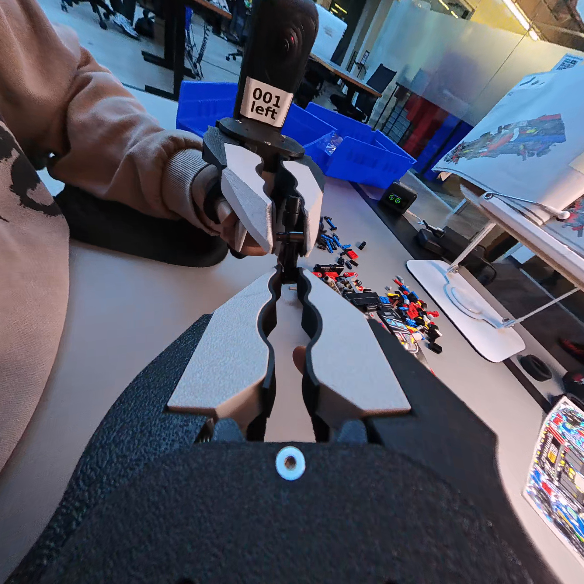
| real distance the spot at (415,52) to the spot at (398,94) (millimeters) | 567 |
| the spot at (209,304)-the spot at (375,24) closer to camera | spot at (209,304) |
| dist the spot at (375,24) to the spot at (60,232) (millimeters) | 7060 |
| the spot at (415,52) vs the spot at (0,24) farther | spot at (415,52) |
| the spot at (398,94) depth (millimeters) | 4566 |
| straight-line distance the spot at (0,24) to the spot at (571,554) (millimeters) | 681 |
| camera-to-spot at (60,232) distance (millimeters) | 226 |
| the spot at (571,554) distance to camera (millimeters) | 233 |
